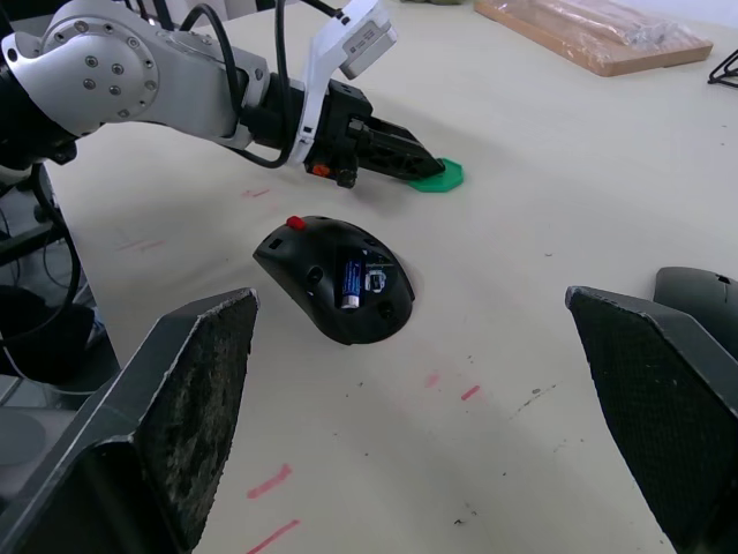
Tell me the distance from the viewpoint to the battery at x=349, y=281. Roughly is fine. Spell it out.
Twenty-four centimetres.
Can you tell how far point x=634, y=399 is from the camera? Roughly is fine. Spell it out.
Eight centimetres.
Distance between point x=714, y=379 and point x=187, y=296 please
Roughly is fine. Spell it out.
Twenty-seven centimetres.
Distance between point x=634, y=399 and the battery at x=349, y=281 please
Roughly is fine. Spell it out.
Seventeen centimetres.
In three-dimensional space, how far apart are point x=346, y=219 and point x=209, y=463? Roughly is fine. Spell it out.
Twenty-six centimetres.
